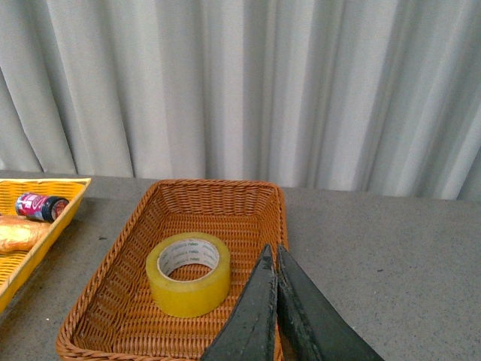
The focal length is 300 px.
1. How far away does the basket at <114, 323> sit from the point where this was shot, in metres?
0.366 metres
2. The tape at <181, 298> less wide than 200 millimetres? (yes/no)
yes
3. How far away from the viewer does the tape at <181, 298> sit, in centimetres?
35.6 centimetres
